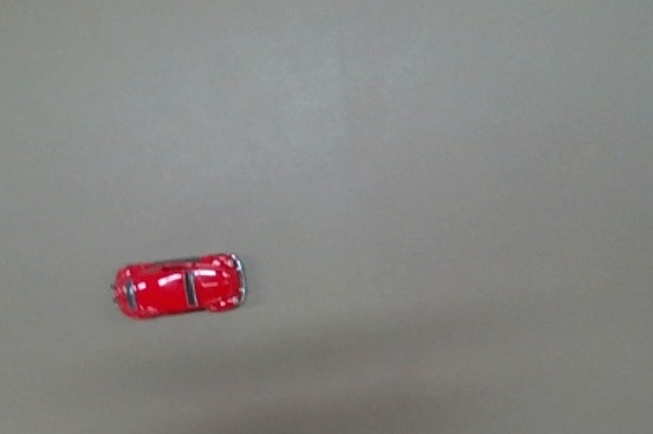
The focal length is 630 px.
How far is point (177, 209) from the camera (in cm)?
52.6
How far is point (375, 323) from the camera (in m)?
0.535
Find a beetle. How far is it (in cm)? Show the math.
Position in the image: (208, 282)
Edges: (115, 294), (245, 280)
Apparent span = √((245 − 115)² + (294 − 280)²) = 131 px
Real span ≈ 10.8 cm
Distance = focal length × real span ÷ apparent span = 630 × 10.8 ÷ 131 = 51.9 cm
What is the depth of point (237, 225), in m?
0.527
